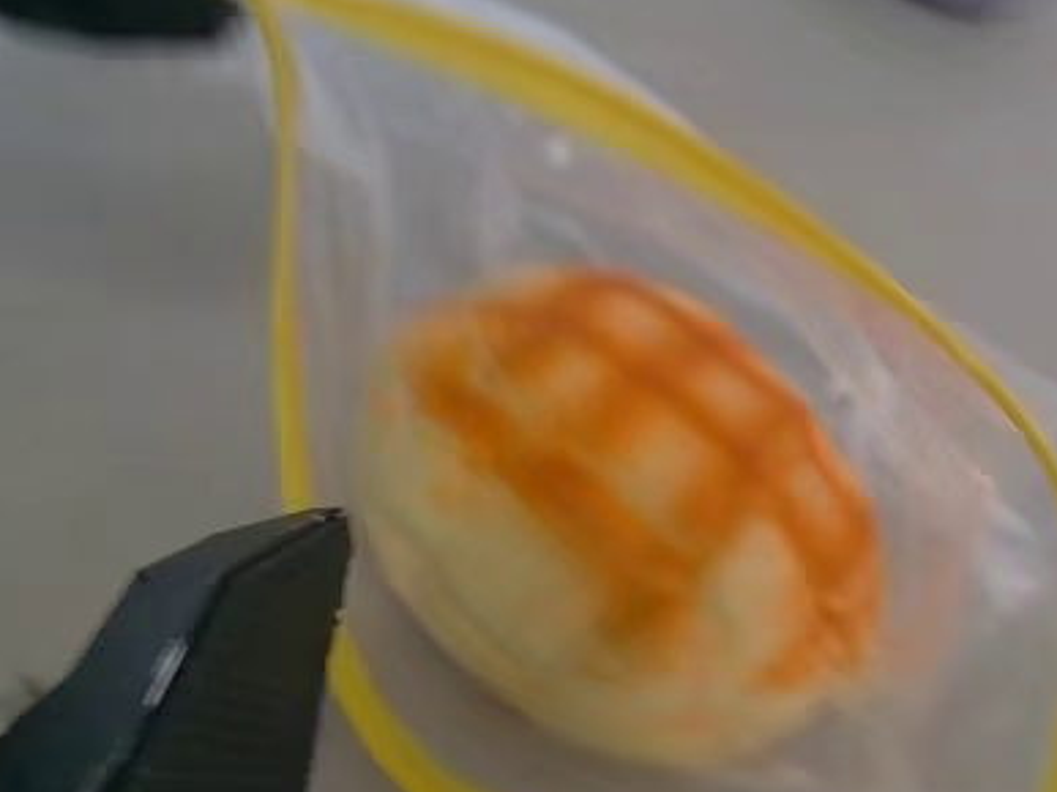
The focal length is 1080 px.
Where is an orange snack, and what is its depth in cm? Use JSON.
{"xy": [615, 514], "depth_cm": 14.4}
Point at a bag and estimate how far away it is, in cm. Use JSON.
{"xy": [719, 618], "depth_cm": 14.4}
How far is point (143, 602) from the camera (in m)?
0.07
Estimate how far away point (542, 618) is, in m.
0.14
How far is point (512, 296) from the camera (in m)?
0.16
